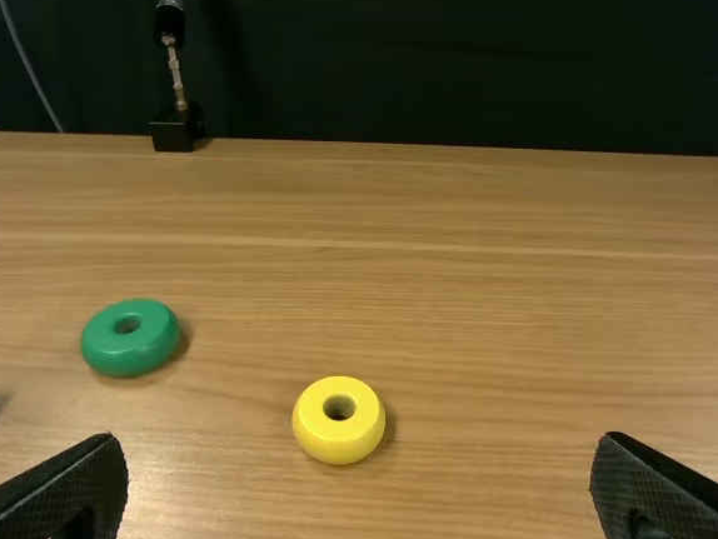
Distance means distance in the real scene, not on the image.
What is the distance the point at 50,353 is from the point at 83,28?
0.531 meters

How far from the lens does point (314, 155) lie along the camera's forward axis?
22.33 inches

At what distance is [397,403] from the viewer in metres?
0.280

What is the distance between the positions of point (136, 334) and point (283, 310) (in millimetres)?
97

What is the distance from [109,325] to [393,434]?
186mm

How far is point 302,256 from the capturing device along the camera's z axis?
399 millimetres

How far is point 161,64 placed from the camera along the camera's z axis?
654 millimetres

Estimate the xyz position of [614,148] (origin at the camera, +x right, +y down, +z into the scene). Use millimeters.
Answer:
(346, -164, 659)

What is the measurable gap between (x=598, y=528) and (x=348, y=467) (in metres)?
0.122

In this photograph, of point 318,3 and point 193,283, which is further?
point 318,3

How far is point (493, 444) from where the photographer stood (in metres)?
0.259

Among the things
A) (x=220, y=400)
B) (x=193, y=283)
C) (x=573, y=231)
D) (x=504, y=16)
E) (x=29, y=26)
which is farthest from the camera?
(x=29, y=26)

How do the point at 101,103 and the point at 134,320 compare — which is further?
the point at 101,103

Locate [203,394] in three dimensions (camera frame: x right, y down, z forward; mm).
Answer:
(-91, 74, 282)

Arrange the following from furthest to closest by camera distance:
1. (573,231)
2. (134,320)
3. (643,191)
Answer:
1. (643,191)
2. (573,231)
3. (134,320)

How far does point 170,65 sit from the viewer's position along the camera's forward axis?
0.563 meters

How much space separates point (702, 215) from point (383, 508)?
1.437ft

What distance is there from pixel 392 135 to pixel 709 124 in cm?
41.0

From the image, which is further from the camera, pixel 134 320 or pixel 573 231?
pixel 573 231

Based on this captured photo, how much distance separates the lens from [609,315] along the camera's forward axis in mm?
347

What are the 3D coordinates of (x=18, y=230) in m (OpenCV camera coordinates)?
(-0.302, -0.034, 0.425)

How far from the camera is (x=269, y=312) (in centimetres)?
34.3

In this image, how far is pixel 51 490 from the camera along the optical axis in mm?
73
